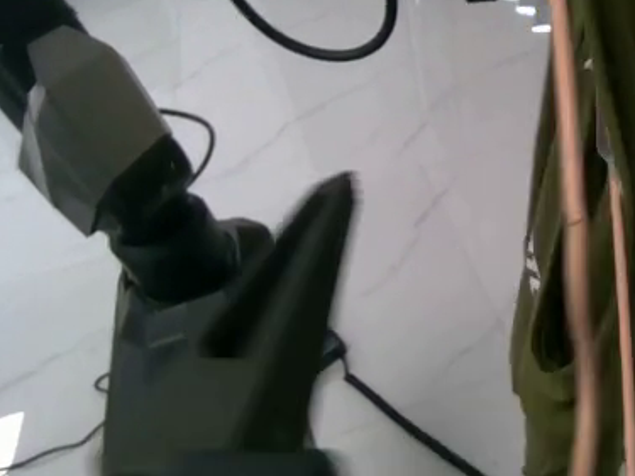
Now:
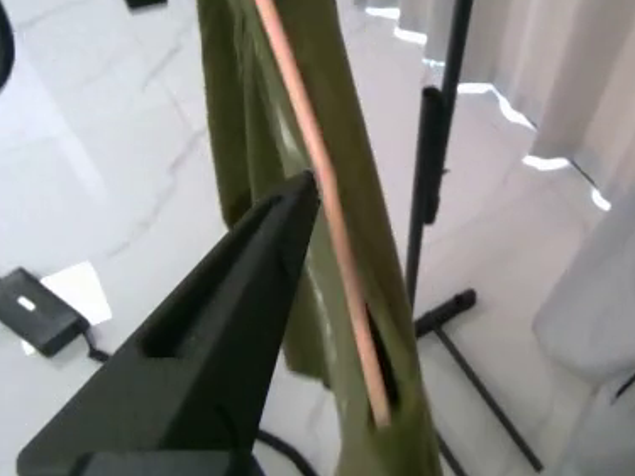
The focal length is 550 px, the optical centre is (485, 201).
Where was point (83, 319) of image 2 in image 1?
[343, 345]
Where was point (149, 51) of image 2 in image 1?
[404, 126]
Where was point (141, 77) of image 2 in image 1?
[396, 146]
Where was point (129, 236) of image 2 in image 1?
[380, 279]
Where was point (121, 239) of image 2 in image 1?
[374, 281]
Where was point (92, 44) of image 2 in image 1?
[362, 121]
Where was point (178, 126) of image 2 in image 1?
[424, 187]
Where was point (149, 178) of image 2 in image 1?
[399, 231]
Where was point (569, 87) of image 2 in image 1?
out of view
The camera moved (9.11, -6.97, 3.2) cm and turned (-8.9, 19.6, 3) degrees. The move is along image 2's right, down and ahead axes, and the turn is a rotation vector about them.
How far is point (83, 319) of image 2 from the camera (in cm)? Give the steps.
In image 1: (343, 345)
Lens distortion: too large to triangulate
Estimated depth ≈ 117.9 cm
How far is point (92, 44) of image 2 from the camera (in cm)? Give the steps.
In image 1: (362, 121)
Lens distortion: too large to triangulate
Estimated depth ≈ 171.7 cm
